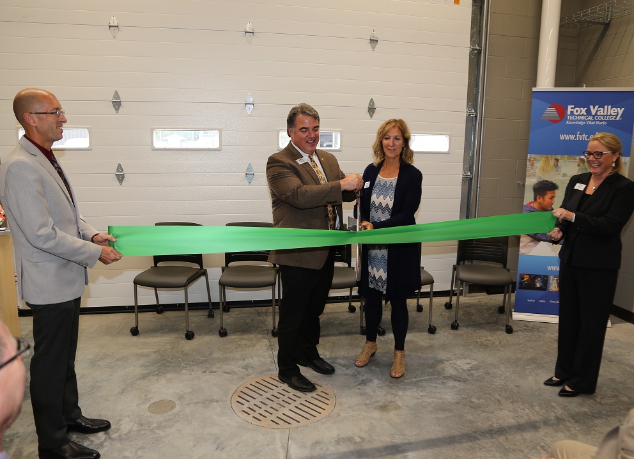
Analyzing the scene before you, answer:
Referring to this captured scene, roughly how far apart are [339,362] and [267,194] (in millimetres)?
2268

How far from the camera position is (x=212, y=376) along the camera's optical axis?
3547mm

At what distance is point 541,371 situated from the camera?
3654 millimetres

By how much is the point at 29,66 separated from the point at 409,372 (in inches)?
194

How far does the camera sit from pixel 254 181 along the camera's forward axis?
17.0 ft

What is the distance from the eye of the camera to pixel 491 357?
393 cm

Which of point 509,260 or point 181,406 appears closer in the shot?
point 181,406

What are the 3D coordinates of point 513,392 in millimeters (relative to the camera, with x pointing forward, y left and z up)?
(3314, -1504, -1245)

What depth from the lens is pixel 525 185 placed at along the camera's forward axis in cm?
498

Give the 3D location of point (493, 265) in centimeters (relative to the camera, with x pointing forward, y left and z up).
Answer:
(526, -214, -44)

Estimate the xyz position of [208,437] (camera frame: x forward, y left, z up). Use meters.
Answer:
(2.74, 0.69, -1.32)

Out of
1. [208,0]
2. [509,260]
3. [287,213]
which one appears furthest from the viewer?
[509,260]

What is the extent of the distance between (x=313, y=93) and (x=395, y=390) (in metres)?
3.46

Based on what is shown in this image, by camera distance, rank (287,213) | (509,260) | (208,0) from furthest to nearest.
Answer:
(509,260), (208,0), (287,213)

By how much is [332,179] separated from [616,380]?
9.35ft

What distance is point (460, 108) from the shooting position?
5.55 m

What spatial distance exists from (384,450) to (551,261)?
3377 millimetres

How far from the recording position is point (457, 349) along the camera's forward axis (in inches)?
162

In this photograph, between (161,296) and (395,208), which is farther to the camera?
(161,296)

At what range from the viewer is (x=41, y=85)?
15.4 feet

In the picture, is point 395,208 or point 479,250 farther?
point 479,250

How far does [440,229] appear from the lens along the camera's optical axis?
304 cm

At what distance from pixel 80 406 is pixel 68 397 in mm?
501
